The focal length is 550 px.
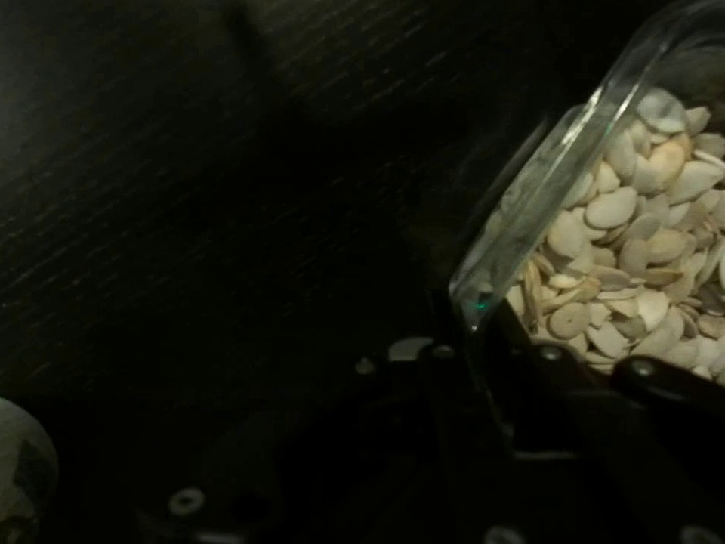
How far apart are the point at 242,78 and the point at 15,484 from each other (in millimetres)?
153

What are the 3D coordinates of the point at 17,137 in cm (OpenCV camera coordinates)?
(-11.7, -4.6, 18.8)

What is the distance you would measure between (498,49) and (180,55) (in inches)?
4.47

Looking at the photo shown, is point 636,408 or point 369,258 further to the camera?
point 369,258

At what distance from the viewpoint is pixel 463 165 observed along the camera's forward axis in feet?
0.698

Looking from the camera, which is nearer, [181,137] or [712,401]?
[712,401]

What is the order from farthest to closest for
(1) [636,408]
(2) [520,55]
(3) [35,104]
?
(2) [520,55] > (3) [35,104] > (1) [636,408]

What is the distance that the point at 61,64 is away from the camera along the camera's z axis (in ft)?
0.607

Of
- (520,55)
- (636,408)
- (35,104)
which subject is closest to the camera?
(636,408)

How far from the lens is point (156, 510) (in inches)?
3.12

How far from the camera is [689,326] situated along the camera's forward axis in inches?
7.91

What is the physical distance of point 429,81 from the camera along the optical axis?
20.4 cm

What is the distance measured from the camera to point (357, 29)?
0.197 m

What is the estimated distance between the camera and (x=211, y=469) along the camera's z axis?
0.090m

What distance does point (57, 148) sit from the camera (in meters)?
0.191

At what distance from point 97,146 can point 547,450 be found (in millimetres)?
172

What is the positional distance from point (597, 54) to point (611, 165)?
0.172 ft

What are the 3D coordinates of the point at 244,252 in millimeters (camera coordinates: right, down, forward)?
(-44, -7, 208)

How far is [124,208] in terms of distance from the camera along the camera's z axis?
7.81 inches

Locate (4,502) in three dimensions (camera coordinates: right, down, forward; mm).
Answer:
(-108, 70, 167)

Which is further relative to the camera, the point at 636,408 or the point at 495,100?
the point at 495,100
